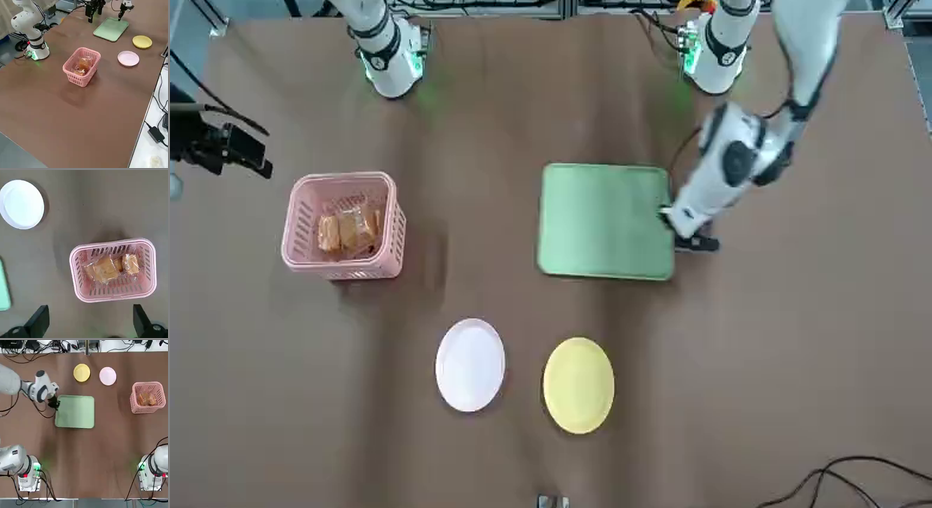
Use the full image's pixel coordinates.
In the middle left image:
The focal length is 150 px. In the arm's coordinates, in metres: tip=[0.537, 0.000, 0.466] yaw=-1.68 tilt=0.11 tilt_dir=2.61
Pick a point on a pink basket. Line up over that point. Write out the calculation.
Pink basket: pixel (112, 270)
Going straight down, the gripper lands at: (103, 244)
Error right in the picture ≈ 0.035 m
Error up in the picture ≈ -0.072 m
Picture right, in the arm's axes = (cos(yaw), sin(yaw)) = (cos(-1.68), sin(-1.68)) = (-0.109, -0.994)
Picture up, in the arm's axes = (-sin(yaw), cos(yaw)) = (0.994, -0.109)
Move = error right × picture right + error up × picture up = 0.035 × (-0.109, -0.994) + (-0.072) × (0.994, -0.109) = (-0.075, -0.027) m
New position = tip + move = (0.537, 0.000) + (-0.075, -0.027) = (0.462, -0.027) m
Distance to move = √((-0.075)² + (-0.027)²) = 0.080 m
Lined up to begin with (within 0.02 m)? 0.080 ≥ 0.02, so no
